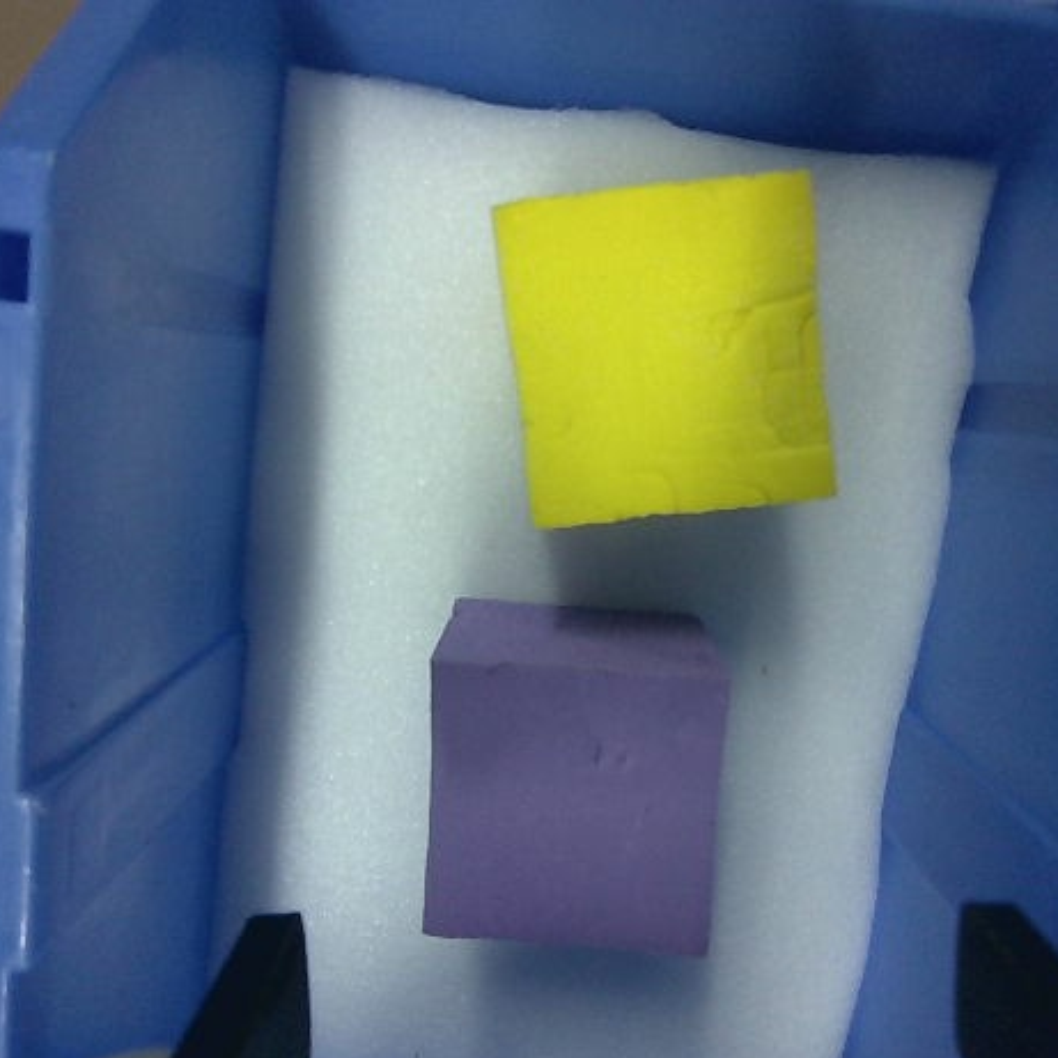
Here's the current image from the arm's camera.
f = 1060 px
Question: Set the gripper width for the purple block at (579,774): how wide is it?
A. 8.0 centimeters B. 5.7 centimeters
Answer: B

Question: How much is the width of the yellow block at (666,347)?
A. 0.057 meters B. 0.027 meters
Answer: A

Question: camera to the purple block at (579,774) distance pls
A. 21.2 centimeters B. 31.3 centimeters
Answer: A

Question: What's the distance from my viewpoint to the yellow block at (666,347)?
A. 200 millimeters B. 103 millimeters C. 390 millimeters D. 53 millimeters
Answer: A

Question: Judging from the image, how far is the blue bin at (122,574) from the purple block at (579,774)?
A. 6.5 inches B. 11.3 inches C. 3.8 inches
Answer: C

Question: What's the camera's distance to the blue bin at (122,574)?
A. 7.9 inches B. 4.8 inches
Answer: A

